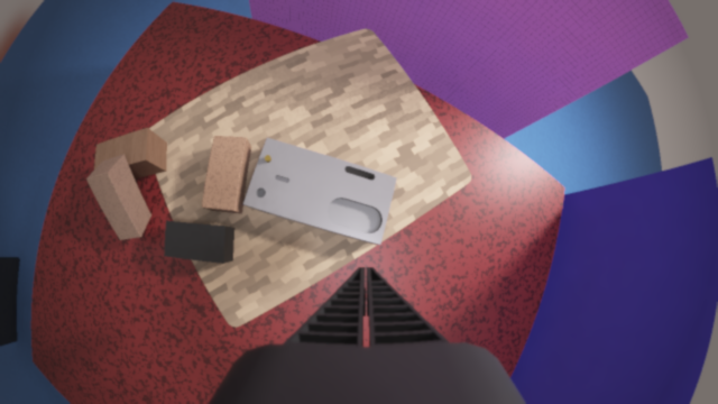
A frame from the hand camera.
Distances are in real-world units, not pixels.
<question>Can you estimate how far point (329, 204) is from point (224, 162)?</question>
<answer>14.4 cm</answer>
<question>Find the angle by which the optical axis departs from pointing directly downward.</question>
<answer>14°</answer>
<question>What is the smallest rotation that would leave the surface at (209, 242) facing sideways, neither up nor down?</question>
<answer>90°</answer>
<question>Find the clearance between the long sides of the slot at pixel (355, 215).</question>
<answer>3.5 cm</answer>
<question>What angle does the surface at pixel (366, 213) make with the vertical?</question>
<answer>89°</answer>
